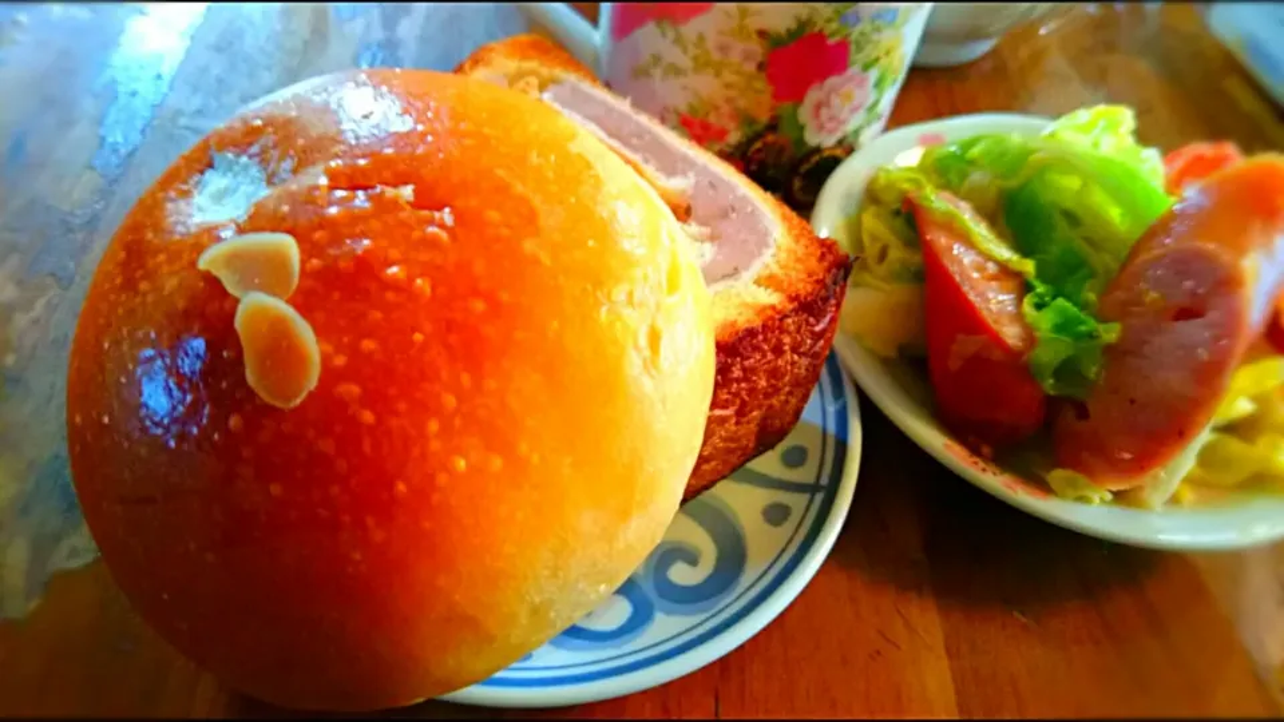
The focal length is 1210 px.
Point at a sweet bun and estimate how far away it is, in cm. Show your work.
Location: (388, 385)
Edges: (131, 599), (634, 177)
Span in pixels = sqrt((634 - 131)^2 + (599 - 177)^2) = 657 px
Physical span ≈ 9.7 cm
Distance from the camera = focal length * physical span / span in pixels = 1210 * 9.7 / 657 = 17.9 cm
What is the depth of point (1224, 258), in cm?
23.8
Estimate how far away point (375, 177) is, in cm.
18.7
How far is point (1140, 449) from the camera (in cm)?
24.5
